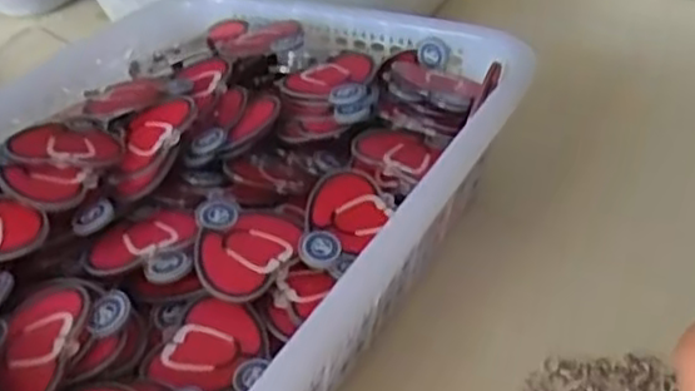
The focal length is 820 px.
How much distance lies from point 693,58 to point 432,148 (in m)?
0.31

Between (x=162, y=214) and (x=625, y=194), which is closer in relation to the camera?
(x=162, y=214)

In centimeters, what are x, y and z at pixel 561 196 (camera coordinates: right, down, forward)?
(16.5, 0.0, 62.8)

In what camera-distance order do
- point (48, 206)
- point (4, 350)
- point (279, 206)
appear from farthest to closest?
point (279, 206), point (48, 206), point (4, 350)

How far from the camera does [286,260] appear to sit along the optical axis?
35.7 centimetres

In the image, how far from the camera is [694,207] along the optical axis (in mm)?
622

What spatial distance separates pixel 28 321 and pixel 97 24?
450mm

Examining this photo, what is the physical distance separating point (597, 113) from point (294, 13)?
0.26 metres

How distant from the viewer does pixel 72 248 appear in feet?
1.23

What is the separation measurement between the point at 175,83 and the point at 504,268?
8.40 inches

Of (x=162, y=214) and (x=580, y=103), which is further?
(x=580, y=103)

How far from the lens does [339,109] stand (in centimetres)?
41.9

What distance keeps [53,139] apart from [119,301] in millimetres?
108

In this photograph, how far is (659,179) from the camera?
2.035ft

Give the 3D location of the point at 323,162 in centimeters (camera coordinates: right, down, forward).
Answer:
(-1.2, -1.7, 41.0)

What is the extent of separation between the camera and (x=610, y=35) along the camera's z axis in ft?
2.04

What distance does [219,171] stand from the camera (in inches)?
16.08

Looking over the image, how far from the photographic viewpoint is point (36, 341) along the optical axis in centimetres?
32.5

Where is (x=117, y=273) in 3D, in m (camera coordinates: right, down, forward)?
(-0.099, 0.033, 0.358)

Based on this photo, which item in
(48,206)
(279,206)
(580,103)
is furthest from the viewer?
(580,103)

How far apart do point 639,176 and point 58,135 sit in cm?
42.6

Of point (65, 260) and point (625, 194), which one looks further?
point (625, 194)

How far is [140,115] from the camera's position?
42.0 cm
